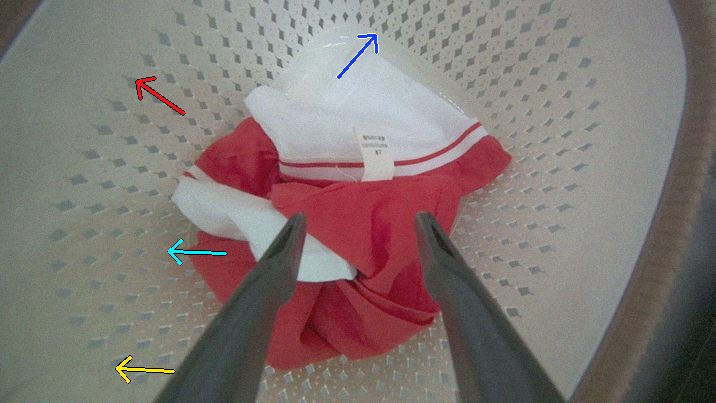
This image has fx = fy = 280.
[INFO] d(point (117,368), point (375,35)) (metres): 0.242
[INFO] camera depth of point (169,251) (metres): 0.163
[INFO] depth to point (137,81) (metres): 0.101
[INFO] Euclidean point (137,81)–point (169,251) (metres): 0.104
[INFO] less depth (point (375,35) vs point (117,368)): point (117,368)
